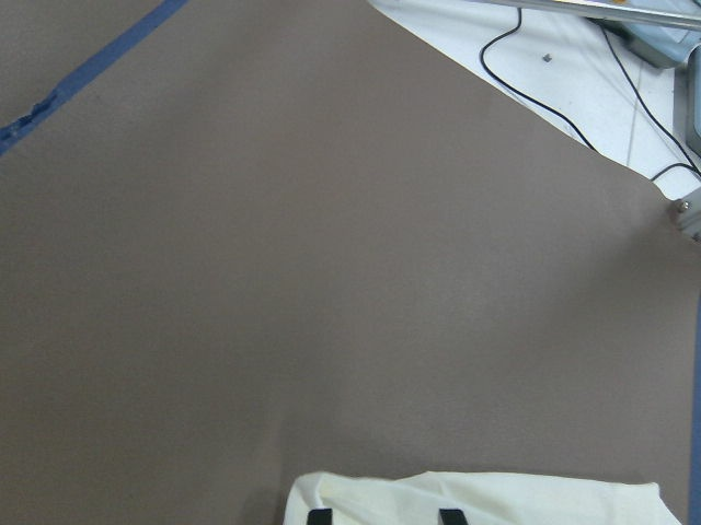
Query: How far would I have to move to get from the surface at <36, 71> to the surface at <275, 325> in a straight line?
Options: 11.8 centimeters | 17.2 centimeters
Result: 17.2 centimeters
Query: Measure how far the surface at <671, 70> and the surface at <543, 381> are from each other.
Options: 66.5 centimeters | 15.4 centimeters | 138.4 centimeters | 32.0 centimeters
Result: 66.5 centimeters
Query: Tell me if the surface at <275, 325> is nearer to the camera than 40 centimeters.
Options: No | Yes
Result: Yes
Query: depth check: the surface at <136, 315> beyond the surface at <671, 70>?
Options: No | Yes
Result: No
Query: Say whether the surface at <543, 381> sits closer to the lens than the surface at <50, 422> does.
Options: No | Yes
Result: No
